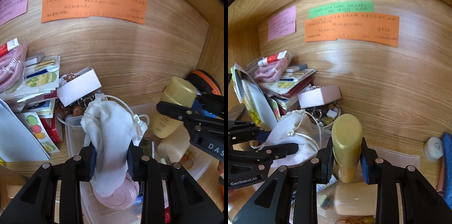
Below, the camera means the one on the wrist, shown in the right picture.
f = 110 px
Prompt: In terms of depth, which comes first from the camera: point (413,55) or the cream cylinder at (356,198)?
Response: cream cylinder at (356,198)

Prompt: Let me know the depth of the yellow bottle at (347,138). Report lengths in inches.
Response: 3.1

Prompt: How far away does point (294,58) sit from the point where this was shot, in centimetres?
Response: 25.6

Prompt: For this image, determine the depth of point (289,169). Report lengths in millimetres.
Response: 70

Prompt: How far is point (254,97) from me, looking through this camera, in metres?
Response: 0.238

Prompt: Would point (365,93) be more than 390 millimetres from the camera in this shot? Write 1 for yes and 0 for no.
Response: 0

